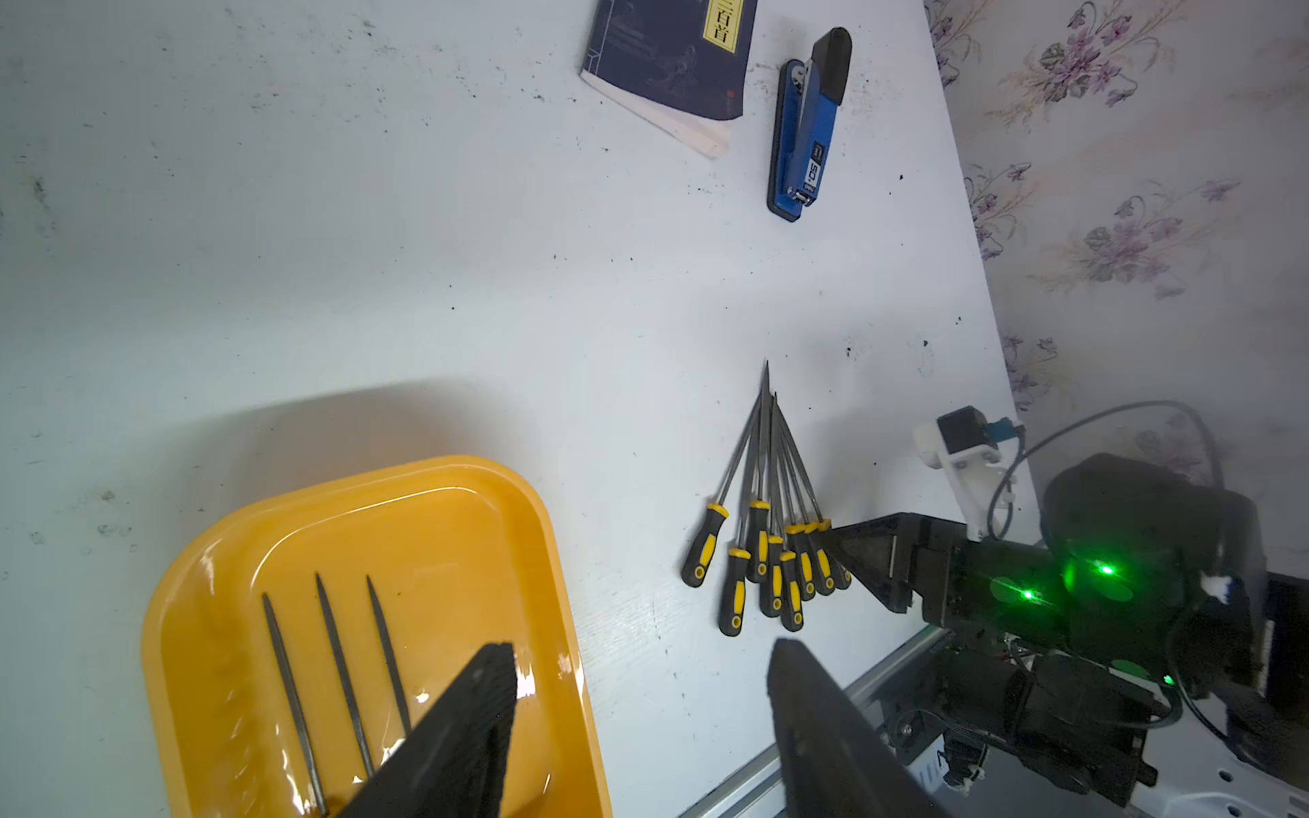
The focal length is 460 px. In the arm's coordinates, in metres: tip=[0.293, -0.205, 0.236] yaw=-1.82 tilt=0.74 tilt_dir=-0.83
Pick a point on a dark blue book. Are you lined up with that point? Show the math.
Dark blue book: at (670, 49)
Where the gripper would land, going straight down: (487, 530)
Error right in the image ≈ 0.127 m
Error up in the image ≈ 0.358 m
Image right, in the arm's axes = (cos(yaw), sin(yaw)) = (cos(-1.82), sin(-1.82)) = (-0.247, -0.969)
Image up, in the arm's axes = (-sin(yaw), cos(yaw)) = (0.969, -0.247)
Move = error right × image right + error up × image up = 0.127 × (-0.247, -0.969) + 0.358 × (0.969, -0.247) = (0.316, -0.211) m
New position = tip + move = (0.293, -0.205) + (0.316, -0.211) = (0.609, -0.416) m
Length of the move = √(0.316² + (-0.211)²) = 0.380 m
Lined up (within 0.02 m)? 0.380 ≥ 0.02, so no
